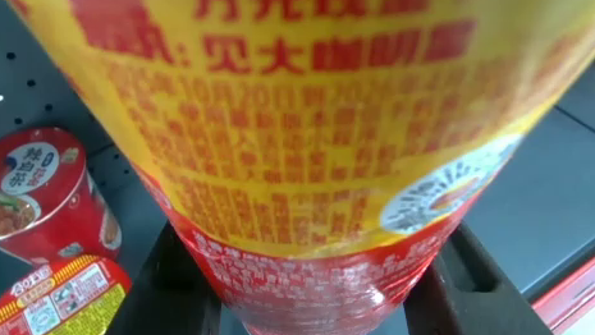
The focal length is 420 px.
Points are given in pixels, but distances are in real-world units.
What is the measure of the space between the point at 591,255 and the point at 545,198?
0.06m

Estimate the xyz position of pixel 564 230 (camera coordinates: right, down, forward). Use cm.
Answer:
(21.8, 5.2, 35.5)

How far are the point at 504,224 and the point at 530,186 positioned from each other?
2.06 inches

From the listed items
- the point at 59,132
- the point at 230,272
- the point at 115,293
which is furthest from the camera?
the point at 59,132

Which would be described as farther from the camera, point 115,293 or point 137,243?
point 137,243

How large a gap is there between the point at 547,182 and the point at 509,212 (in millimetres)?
52

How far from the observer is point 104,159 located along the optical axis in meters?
0.37

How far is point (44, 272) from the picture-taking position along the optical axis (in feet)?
0.77

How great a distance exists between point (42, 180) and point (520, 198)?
0.38 m

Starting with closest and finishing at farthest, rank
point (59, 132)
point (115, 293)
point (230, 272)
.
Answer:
point (230, 272), point (115, 293), point (59, 132)

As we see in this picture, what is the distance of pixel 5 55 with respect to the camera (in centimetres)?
27.5

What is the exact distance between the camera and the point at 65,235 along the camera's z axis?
0.29 m

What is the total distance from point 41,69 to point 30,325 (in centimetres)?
17.9

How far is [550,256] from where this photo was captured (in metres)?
0.34

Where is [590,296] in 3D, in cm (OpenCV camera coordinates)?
(23.8, 10.5, 35.3)

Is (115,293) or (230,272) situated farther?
(115,293)

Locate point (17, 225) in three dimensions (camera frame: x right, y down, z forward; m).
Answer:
(-0.181, 0.037, 0.259)

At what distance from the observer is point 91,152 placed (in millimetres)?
363

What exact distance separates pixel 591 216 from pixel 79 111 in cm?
42.9

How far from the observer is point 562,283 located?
0.33 meters

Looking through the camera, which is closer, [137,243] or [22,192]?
[22,192]

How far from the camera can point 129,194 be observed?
396 millimetres

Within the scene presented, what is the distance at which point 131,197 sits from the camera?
0.39m
